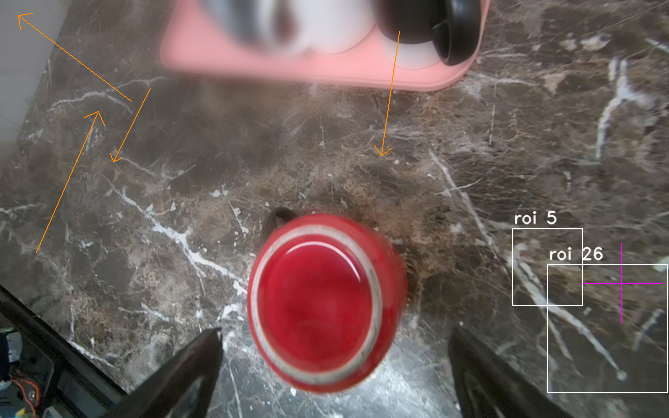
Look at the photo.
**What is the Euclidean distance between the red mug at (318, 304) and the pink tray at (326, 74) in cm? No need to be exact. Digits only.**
21

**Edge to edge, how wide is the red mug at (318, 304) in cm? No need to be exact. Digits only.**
8

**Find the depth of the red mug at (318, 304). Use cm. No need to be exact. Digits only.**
12

